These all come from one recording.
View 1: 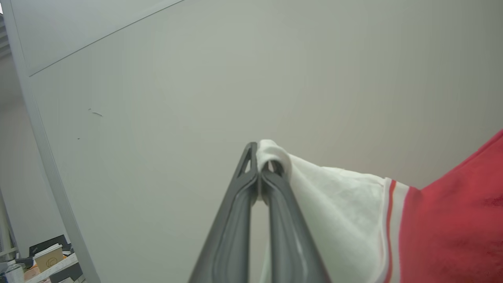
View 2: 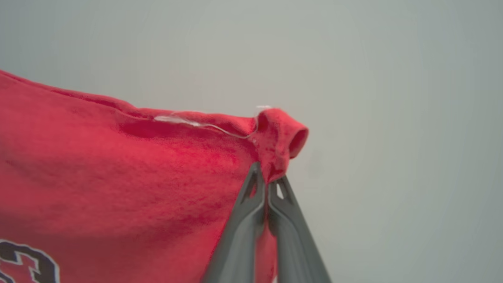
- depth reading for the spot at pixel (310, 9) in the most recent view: 12.9 inches
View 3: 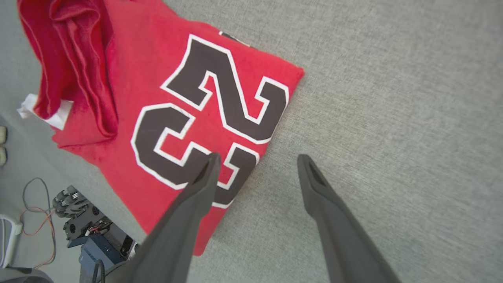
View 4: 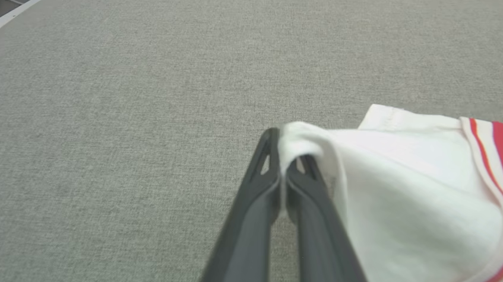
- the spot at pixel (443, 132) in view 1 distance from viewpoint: 11.8 inches
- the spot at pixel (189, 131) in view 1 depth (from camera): 13.6 inches
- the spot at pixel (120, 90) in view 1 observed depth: 14.4 inches
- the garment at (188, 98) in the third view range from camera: 5.0 inches
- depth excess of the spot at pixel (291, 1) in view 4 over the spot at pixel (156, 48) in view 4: 2.2 inches
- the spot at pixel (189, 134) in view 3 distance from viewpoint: 4.8 inches
